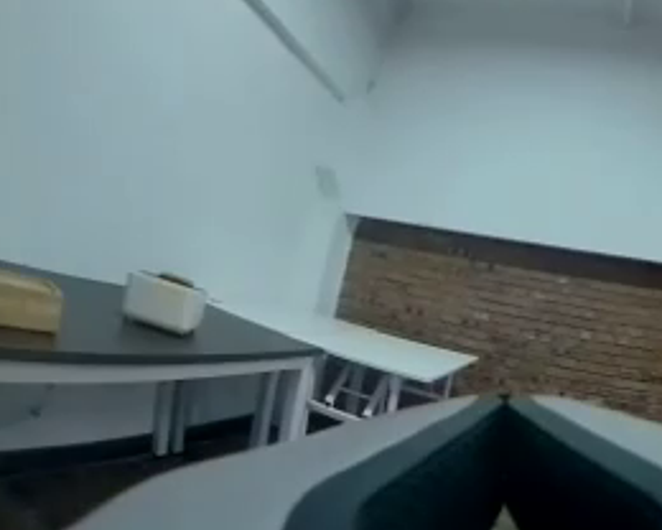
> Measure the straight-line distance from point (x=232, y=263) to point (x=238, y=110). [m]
0.70
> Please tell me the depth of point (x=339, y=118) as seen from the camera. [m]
2.32
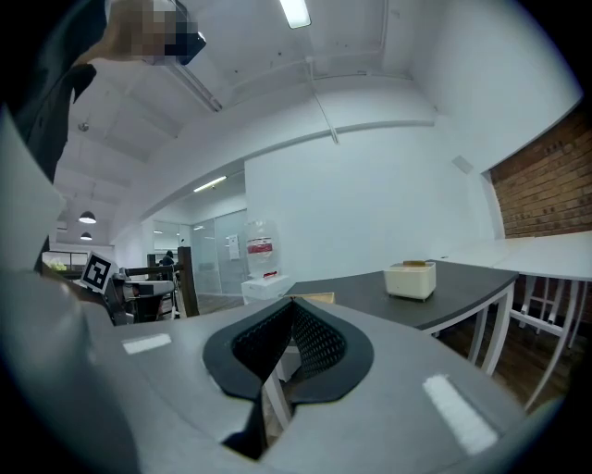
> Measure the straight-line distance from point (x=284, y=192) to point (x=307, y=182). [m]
0.22
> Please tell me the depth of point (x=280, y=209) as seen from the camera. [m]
1.22
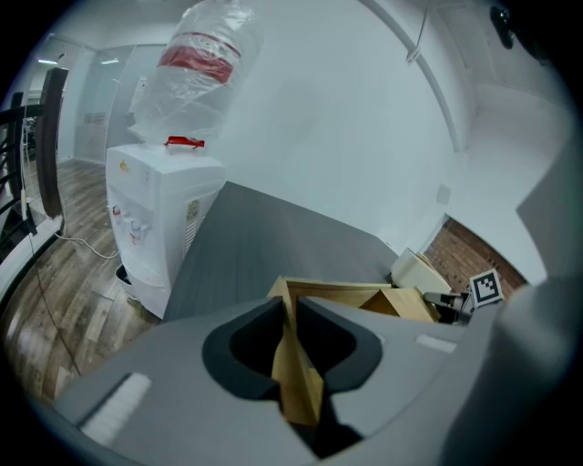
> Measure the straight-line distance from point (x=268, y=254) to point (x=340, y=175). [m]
0.60
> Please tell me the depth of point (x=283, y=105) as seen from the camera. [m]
0.43
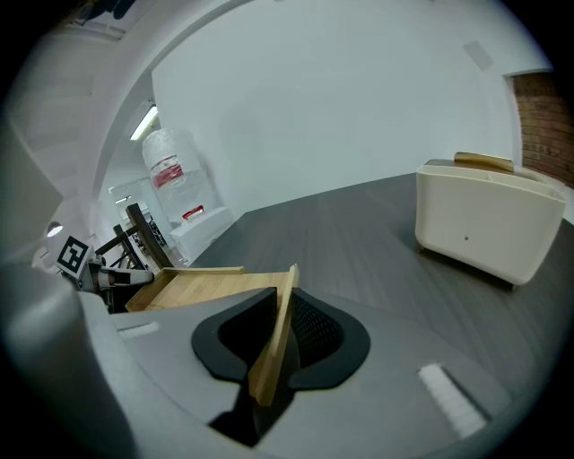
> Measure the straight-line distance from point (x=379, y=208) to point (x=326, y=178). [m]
0.33
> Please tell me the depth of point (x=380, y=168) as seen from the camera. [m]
0.53
